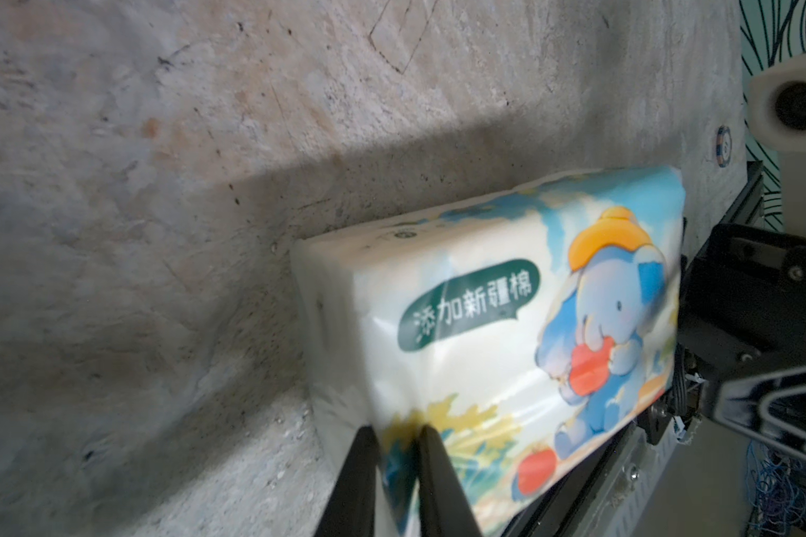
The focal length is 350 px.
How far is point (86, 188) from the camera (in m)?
0.090
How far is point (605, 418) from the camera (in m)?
0.126
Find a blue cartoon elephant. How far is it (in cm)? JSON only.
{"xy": [590, 341], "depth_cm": 11.6}
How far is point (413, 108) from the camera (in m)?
0.146
